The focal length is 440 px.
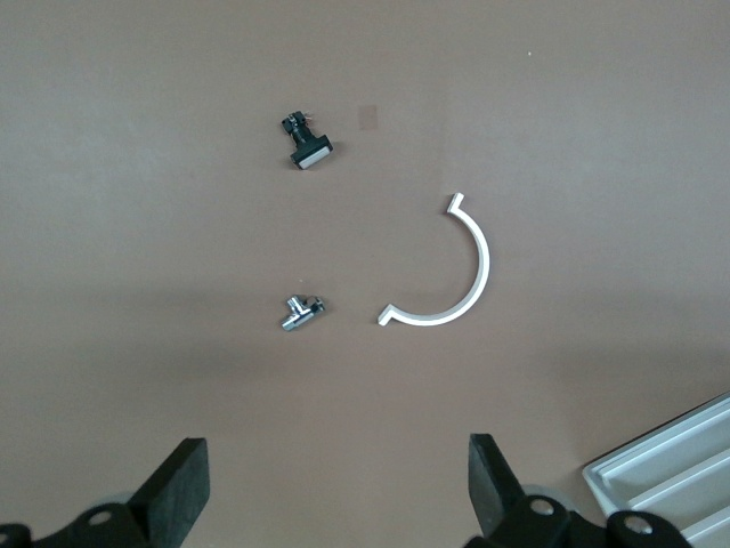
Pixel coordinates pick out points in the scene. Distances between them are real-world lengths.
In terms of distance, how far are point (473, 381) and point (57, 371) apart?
56.2 centimetres

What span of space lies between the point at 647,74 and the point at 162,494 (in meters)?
0.665

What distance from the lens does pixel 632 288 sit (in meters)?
0.586

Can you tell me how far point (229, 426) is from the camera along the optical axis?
1.984ft

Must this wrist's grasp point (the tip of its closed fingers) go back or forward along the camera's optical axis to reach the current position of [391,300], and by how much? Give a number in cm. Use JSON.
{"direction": "forward", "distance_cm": 41.9}

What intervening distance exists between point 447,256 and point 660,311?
30.1 cm

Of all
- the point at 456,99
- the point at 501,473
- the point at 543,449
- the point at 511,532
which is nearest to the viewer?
the point at 511,532

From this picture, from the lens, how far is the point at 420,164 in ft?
1.831

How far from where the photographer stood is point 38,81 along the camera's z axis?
1.762 ft

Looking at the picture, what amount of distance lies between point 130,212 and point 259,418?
319 mm

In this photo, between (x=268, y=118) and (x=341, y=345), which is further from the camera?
(x=341, y=345)

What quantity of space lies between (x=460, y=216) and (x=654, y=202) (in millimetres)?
257

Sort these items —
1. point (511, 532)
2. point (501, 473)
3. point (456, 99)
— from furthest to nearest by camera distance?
point (456, 99) → point (501, 473) → point (511, 532)

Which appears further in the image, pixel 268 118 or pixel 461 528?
pixel 461 528

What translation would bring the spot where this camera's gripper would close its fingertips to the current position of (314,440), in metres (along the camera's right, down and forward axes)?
(-0.065, 0.161, 0.446)

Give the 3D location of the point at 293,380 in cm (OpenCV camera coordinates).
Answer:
(-10.1, 13.7, 59.7)

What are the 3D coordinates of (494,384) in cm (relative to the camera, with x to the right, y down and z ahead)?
(17.2, 14.4, 60.2)

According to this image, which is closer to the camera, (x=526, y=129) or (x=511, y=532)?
(x=511, y=532)

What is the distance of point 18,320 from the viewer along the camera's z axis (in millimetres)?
579

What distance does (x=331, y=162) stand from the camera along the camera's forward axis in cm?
55.6

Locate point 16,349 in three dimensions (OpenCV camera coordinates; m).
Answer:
(-0.470, 0.095, 0.584)

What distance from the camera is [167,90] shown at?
0.541 m

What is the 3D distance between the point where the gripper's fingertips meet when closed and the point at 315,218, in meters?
0.429

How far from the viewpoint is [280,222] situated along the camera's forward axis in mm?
566

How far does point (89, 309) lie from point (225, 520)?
0.347 m

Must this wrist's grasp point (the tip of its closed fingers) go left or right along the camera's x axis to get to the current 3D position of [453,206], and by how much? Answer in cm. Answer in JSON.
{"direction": "right", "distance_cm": 11.6}

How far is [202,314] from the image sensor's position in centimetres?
58.2
